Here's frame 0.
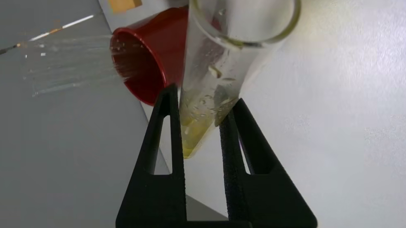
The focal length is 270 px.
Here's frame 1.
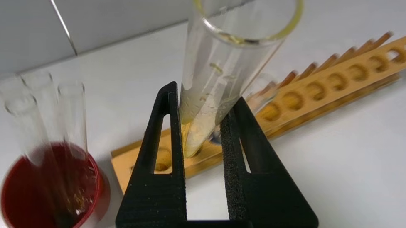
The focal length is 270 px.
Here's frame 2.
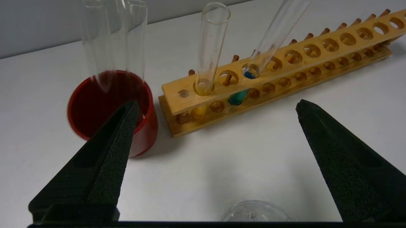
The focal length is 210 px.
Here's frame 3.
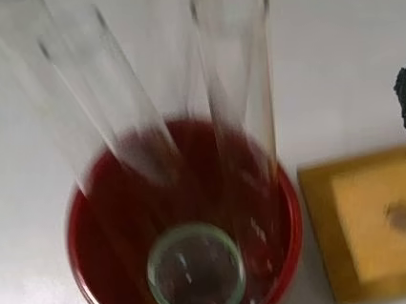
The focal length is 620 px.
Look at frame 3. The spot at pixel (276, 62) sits 33.3 cm from the camera.
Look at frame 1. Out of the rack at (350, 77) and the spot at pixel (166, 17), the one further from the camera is the spot at pixel (166, 17).
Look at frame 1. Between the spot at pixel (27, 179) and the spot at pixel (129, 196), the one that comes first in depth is the spot at pixel (129, 196).
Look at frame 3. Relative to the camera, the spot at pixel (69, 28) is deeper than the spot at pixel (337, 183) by 14.3 cm.
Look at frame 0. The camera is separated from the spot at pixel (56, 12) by 35.5 cm.
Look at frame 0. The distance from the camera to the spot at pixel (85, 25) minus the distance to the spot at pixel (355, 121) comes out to 14.7 cm.
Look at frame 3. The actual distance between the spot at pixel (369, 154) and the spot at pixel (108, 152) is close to 12.9 cm.
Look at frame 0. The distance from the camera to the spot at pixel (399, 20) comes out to 18.0 cm.
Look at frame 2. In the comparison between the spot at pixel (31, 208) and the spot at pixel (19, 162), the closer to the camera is the spot at pixel (31, 208).
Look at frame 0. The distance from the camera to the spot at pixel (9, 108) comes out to 33.7 cm.
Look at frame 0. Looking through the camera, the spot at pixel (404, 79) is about 19.8 cm away.
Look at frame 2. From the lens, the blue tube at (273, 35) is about 17.8 cm away.
